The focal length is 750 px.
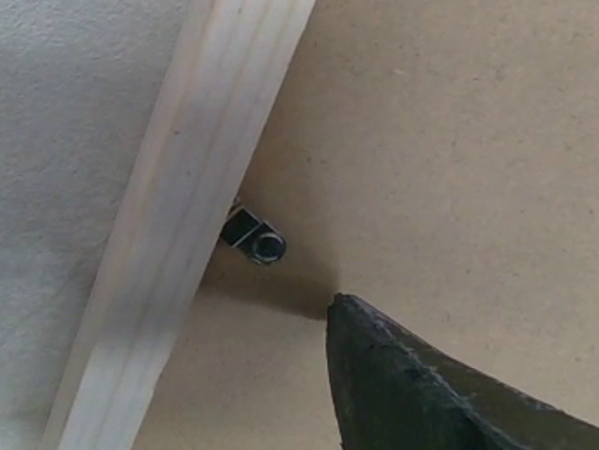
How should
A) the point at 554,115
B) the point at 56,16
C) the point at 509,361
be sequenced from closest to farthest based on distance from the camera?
the point at 56,16 → the point at 554,115 → the point at 509,361

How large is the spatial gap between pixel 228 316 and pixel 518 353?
72 mm

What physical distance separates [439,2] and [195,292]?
0.076m

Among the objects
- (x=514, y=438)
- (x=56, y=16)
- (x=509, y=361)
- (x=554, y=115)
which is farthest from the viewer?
(x=509, y=361)

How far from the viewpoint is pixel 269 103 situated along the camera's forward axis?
5.25 inches

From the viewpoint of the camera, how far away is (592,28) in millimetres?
151

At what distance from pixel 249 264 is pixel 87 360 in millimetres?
39

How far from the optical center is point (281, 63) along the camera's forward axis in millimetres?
130

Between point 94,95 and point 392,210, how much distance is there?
0.219 ft

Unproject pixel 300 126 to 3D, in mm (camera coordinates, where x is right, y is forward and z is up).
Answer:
(0, 147, 19)

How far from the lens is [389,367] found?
11.3cm

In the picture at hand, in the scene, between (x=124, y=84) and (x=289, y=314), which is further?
(x=289, y=314)

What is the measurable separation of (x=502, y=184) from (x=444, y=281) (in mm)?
26

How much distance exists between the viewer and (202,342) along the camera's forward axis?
17.0cm

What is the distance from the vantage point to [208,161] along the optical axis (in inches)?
5.34

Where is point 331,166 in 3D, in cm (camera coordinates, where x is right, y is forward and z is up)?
(0.6, 15.4, 1.2)

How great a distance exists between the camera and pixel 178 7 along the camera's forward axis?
12.9 centimetres

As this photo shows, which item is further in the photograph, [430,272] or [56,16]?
[430,272]

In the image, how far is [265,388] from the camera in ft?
0.594

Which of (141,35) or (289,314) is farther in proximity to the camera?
(289,314)

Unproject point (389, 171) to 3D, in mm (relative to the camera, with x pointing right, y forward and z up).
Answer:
(17, 157, 11)

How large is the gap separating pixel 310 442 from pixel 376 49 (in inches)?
4.00

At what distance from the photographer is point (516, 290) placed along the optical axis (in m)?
0.182
